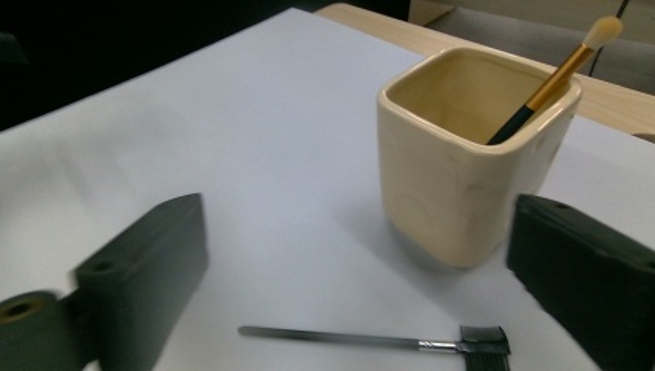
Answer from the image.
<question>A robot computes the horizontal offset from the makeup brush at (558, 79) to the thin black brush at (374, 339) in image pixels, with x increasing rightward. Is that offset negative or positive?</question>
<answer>negative</answer>
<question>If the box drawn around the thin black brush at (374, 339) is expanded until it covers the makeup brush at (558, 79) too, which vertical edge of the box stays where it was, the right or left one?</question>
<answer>left</answer>
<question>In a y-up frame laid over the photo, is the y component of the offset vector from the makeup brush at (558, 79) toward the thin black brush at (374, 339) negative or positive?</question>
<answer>negative</answer>
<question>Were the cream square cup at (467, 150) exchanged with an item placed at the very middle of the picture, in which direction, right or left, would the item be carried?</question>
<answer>right</answer>
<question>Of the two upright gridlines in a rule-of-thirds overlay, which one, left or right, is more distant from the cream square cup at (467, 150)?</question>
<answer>left</answer>
